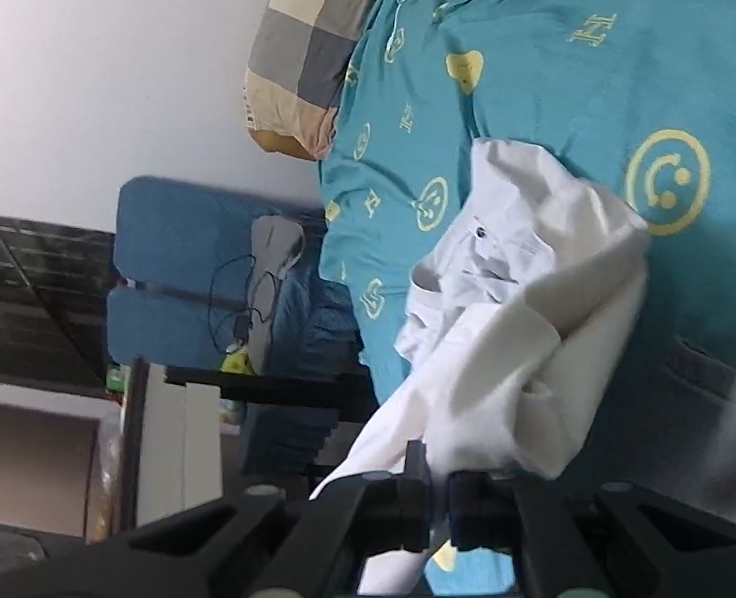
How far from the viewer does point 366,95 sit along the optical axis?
97.3cm

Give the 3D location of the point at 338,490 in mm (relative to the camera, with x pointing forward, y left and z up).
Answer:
(93, 6, -35)

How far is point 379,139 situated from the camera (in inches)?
34.36

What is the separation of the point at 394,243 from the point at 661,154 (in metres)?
0.452

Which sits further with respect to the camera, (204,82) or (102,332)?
(102,332)

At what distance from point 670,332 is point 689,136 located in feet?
0.446

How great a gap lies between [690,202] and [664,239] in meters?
0.031

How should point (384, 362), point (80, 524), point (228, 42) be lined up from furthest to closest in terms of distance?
point (80, 524), point (228, 42), point (384, 362)

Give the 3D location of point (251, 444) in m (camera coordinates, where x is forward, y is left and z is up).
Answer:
(1.521, 0.360, -0.434)

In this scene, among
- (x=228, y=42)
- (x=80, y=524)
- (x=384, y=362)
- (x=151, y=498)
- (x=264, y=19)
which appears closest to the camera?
(x=384, y=362)

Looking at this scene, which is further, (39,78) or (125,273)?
(125,273)

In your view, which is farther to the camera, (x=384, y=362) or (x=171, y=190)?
(x=171, y=190)

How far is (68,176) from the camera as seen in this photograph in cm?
143.9

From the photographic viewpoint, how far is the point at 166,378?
1.054 m

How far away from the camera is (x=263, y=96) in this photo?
4.032ft

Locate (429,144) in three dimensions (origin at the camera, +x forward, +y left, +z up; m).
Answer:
(0.667, -0.077, 0.204)

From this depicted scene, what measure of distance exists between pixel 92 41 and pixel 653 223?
1.488 metres

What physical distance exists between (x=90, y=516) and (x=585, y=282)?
222.6 cm

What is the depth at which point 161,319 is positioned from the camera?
1680 millimetres

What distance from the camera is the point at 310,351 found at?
1.429 meters

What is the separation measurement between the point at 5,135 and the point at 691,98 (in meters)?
1.733

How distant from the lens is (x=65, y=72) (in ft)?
4.050

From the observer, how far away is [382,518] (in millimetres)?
93
